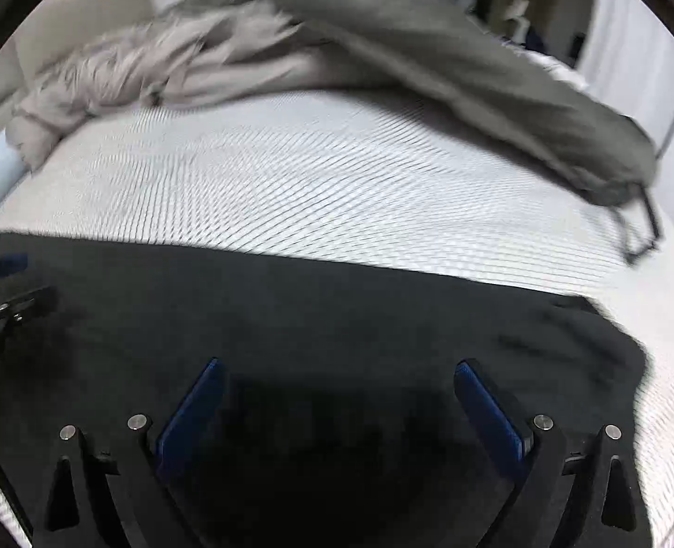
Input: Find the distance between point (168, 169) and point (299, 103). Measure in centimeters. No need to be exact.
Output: 25 cm
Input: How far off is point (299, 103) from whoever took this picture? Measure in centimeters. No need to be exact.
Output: 43 cm
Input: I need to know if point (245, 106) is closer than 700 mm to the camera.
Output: yes
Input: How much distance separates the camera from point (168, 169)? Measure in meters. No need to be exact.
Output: 0.32 m
